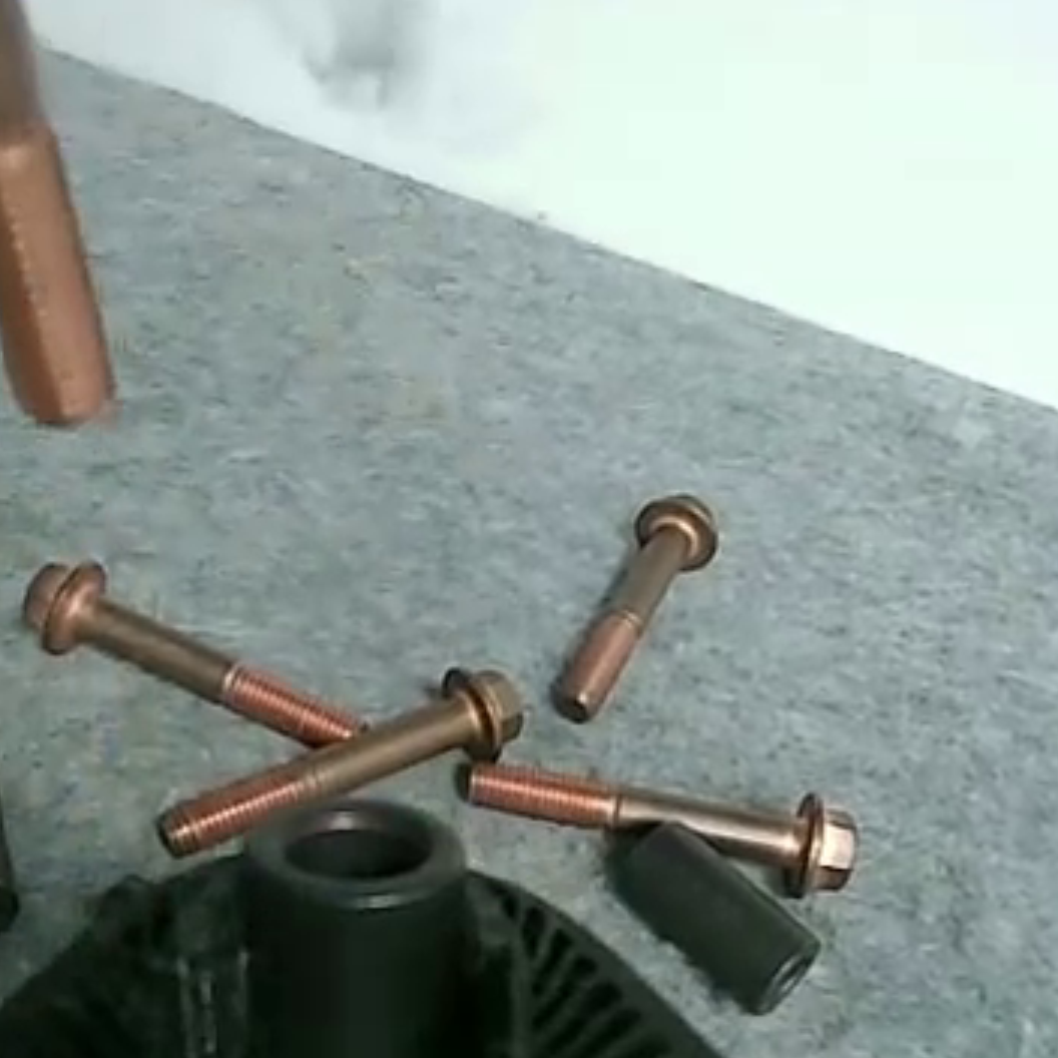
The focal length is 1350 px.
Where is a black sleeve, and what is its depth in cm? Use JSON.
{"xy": [353, 1047], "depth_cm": 11.6}
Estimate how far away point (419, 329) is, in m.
0.394
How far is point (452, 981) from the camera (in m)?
0.118
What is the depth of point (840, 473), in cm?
37.4
